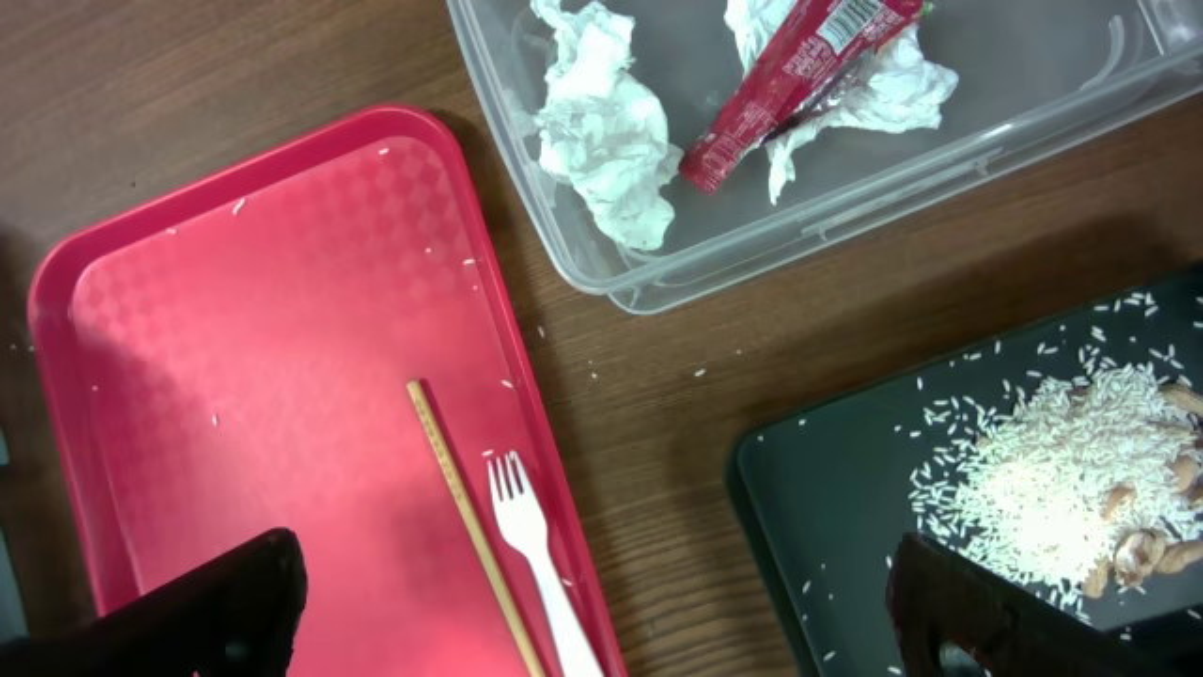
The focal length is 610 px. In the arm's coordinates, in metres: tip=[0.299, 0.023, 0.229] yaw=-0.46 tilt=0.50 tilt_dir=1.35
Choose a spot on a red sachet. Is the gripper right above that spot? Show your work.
Red sachet: at (790, 76)
Going straight down, the gripper lands at: (656, 427)
Offset right in the picture ≈ 0.066 m
Offset up in the picture ≈ 0.172 m
Picture right, in the arm's axes = (cos(yaw), sin(yaw)) = (cos(-0.46), sin(-0.46)) = (0.896, -0.444)
Picture up, in the arm's axes = (-sin(yaw), cos(yaw)) = (0.444, 0.896)
Move = offset right * picture right + offset up * picture up = 0.066 * (0.896, -0.444) + 0.172 * (0.444, 0.896) = (0.136, 0.125) m
Target = tip + move = (0.299, 0.023) + (0.136, 0.125) = (0.435, 0.148) m
Length of the move = sqrt(0.136^2 + 0.125^2) = 0.185 m
Lined up (within 0.02 m)? 0.185 >= 0.02, so no
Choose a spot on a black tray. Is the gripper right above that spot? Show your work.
Black tray: at (826, 491)
Going straight down, the gripper lands at: (656, 427)
Offset right in the picture ≈ 0.087 m
Offset up in the picture ≈ -0.032 m
Picture right, in the arm's axes = (cos(yaw), sin(yaw)) = (cos(-0.46), sin(-0.46)) = (0.896, -0.444)
Picture up, in the arm's axes = (-sin(yaw), cos(yaw)) = (0.444, 0.896)
Move = offset right * picture right + offset up * picture up = 0.087 * (0.896, -0.444) + (-0.032) * (0.444, 0.896) = (0.064, -0.067) m
Target = tip + move = (0.299, 0.023) + (0.064, -0.067) = (0.363, -0.044) m
Length of the move = sqrt(0.064^2 + (-0.067)^2) = 0.093 m
Lined up (within 0.02 m)? 0.093 >= 0.02, so no
